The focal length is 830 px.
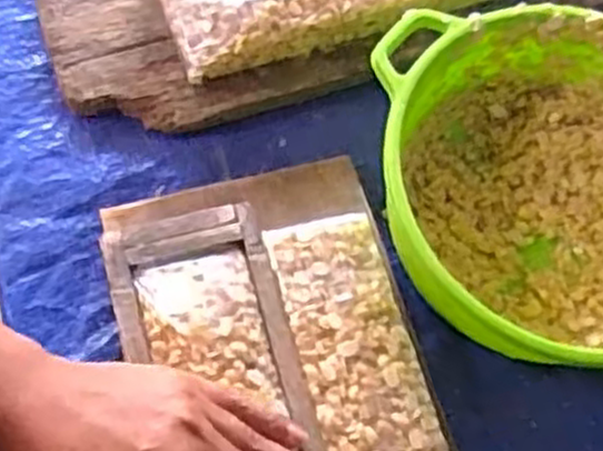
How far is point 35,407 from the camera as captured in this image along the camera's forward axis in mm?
368

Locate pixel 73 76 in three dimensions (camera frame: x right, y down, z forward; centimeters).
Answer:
(-14.6, -9.6, 52.5)

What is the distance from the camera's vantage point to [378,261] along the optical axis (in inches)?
18.76

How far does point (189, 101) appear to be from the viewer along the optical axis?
0.531 m

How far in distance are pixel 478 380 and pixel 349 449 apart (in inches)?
4.30

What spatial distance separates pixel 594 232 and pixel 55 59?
36.3cm

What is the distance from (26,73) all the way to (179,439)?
0.293 m

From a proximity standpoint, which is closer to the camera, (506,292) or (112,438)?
(112,438)

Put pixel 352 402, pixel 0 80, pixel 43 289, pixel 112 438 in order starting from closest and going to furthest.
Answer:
1. pixel 112 438
2. pixel 352 402
3. pixel 43 289
4. pixel 0 80

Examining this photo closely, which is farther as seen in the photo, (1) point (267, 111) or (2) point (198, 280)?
(1) point (267, 111)

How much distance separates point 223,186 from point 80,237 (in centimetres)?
9.3

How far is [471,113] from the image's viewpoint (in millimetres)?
552

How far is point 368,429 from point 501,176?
197 millimetres

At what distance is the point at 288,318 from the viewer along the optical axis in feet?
1.495

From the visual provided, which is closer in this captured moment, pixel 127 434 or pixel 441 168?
pixel 127 434

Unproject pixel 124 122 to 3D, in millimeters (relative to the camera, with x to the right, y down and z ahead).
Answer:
(-115, -67, 534)

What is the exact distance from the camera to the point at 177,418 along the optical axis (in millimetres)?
373

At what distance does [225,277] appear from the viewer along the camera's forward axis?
1.516ft

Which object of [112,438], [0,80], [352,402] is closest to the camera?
[112,438]

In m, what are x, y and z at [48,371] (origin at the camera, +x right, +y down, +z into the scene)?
(-0.117, 0.067, 0.386)

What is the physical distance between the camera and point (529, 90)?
0.543 metres

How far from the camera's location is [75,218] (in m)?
0.511

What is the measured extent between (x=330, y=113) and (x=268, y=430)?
0.219 meters
